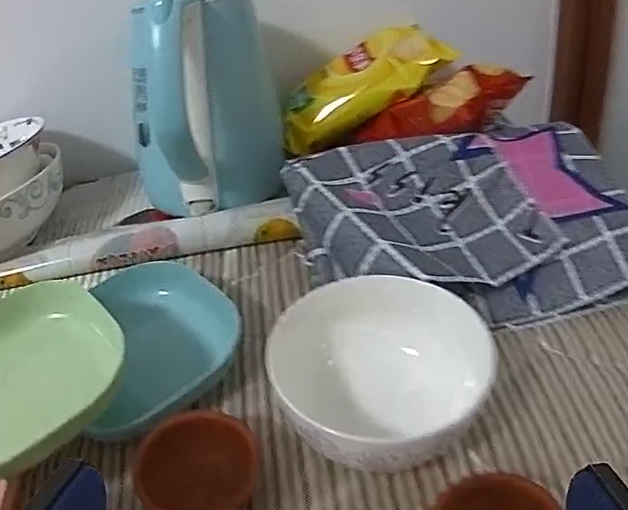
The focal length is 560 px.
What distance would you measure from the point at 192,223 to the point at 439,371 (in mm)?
247

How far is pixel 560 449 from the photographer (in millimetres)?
291

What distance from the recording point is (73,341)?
1.126ft

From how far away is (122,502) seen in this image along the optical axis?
290 mm

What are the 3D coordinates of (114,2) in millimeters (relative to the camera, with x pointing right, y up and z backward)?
(-211, 271, -518)

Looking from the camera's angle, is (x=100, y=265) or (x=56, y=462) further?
(x=100, y=265)

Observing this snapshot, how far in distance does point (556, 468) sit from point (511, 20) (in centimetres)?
51.5

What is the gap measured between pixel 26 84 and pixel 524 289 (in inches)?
21.69

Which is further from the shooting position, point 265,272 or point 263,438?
point 265,272

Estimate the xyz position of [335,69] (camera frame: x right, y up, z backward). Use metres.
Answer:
(0.020, 0.189, -0.543)

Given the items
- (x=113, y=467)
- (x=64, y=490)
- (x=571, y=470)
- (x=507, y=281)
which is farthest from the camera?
(x=507, y=281)

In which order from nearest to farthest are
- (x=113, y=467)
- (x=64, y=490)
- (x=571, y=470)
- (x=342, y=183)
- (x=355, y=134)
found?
1. (x=64, y=490)
2. (x=571, y=470)
3. (x=113, y=467)
4. (x=342, y=183)
5. (x=355, y=134)

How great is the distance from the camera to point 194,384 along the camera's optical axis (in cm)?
32.0

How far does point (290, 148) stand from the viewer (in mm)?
530

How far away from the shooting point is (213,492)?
281 mm

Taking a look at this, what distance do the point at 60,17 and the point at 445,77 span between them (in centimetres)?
40.8

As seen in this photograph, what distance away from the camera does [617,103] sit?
1.868ft

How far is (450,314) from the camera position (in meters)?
0.320

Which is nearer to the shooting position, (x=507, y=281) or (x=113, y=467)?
(x=113, y=467)

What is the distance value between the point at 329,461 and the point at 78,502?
23.2 cm

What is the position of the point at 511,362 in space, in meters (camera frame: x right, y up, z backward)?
(0.132, -0.070, -0.350)

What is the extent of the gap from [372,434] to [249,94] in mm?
309

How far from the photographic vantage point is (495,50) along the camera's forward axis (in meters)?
0.609
